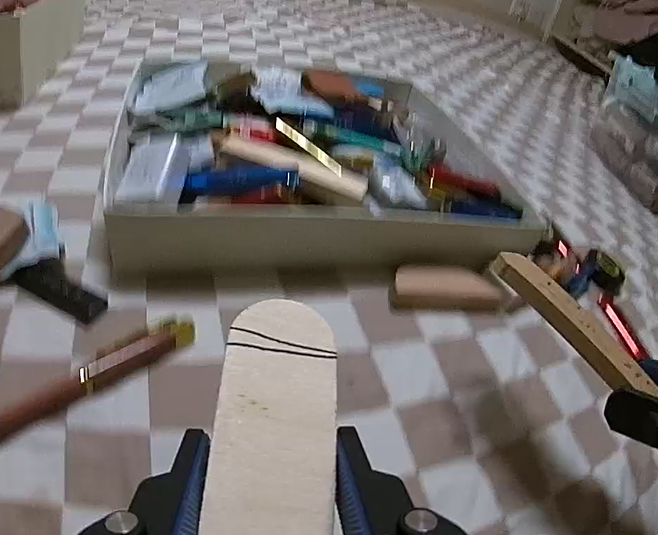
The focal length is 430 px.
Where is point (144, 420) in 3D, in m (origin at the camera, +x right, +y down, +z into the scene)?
(-0.081, 0.066, 0.167)

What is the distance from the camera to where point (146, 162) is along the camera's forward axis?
9.31 inches

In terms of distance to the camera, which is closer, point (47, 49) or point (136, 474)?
point (136, 474)

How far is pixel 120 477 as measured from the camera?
0.469 ft

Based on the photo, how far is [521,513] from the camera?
0.17 m

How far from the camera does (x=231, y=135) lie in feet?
0.90

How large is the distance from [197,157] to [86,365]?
5.97 inches

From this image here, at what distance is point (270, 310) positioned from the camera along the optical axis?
0.13 m

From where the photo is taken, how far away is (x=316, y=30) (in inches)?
28.10

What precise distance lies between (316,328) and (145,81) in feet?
1.20

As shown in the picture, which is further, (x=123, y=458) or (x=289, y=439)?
(x=123, y=458)

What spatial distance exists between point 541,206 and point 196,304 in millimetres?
381

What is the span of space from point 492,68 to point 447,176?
0.71 meters

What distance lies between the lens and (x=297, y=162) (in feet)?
0.86

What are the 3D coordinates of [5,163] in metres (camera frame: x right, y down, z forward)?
(-0.265, -0.101, 0.279)

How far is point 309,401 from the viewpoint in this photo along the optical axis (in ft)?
0.37
